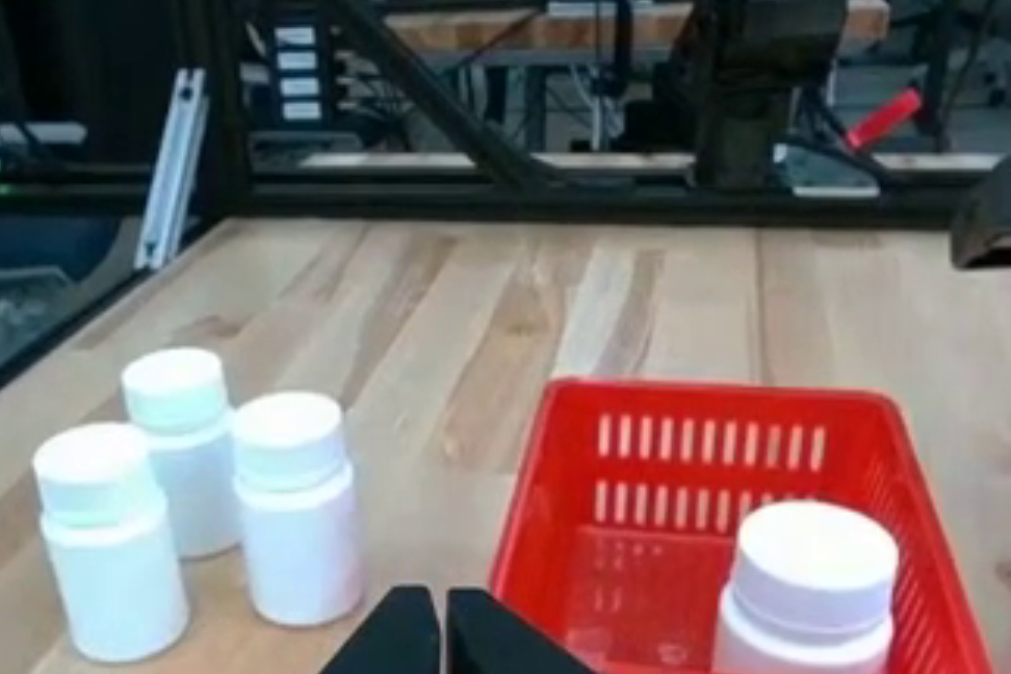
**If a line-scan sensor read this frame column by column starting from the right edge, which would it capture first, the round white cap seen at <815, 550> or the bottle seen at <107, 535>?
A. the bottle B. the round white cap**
B.

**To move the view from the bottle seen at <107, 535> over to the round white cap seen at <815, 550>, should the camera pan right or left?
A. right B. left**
A.

